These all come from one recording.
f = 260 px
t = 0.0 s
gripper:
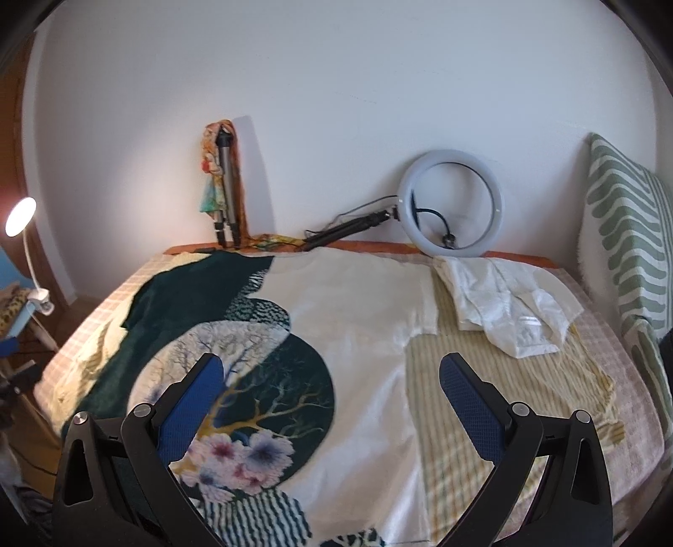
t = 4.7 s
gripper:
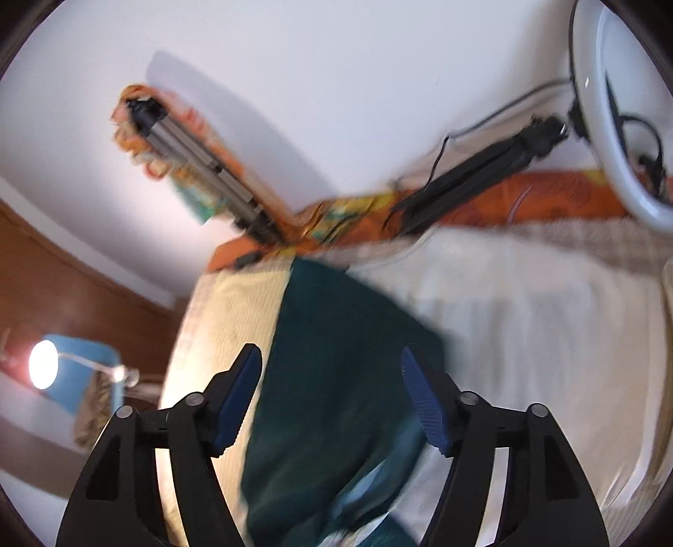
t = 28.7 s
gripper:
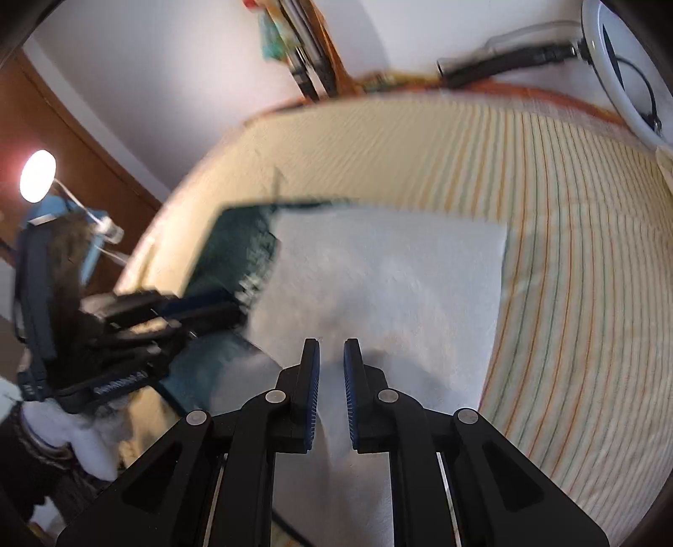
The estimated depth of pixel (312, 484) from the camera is 104 mm.
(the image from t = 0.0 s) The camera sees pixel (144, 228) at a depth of 722 mm.
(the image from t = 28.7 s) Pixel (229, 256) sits 211 mm from the camera.
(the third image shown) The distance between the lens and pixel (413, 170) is 184 mm.
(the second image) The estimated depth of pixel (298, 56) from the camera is 175 mm.
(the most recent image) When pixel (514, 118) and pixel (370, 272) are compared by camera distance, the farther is pixel (514, 118).
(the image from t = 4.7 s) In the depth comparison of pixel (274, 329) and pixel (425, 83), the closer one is pixel (425, 83).
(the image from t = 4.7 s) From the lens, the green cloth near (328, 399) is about 224 mm away.
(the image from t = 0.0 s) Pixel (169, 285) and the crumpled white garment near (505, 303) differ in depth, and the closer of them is the crumpled white garment near (505, 303).
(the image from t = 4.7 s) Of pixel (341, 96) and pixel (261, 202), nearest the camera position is pixel (341, 96).
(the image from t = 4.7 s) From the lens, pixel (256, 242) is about 425 mm away.
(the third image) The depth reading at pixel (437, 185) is 167 mm.
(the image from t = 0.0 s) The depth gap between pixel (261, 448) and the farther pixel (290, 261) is 331 mm.
